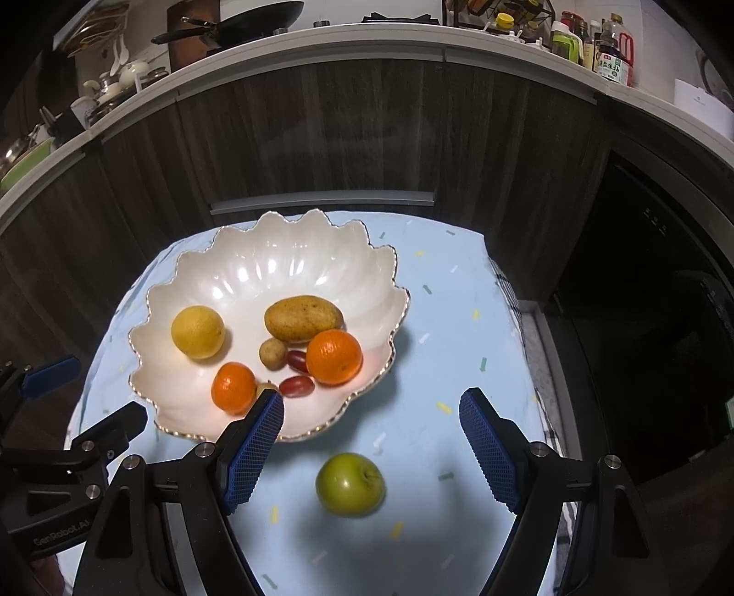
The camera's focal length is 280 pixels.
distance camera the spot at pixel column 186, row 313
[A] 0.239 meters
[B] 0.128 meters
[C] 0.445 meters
[A] 0.239 meters
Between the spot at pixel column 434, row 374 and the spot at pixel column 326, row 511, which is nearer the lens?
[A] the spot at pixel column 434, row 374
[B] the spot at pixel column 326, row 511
[B] the spot at pixel column 326, row 511
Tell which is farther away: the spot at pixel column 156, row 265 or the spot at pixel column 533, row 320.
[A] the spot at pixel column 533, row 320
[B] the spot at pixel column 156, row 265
[A] the spot at pixel column 533, row 320
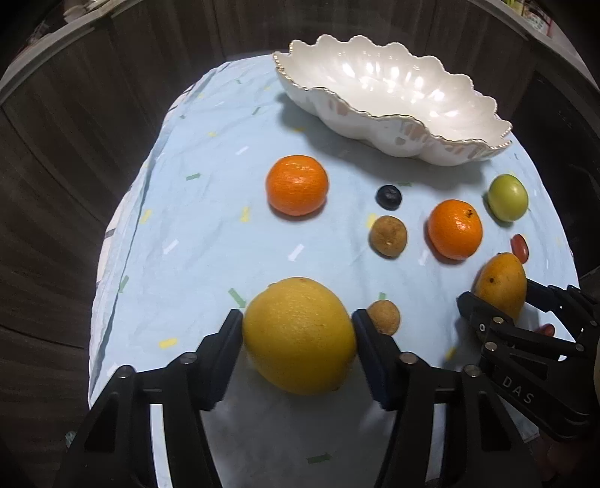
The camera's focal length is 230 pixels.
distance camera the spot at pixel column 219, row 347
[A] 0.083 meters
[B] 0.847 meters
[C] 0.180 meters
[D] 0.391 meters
[A] 0.083 meters
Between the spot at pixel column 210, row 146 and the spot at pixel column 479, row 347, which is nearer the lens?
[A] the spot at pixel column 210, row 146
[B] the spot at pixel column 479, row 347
[B] the spot at pixel column 479, row 347
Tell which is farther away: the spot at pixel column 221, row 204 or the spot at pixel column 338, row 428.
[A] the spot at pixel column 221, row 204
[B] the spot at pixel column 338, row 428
[A] the spot at pixel column 221, row 204
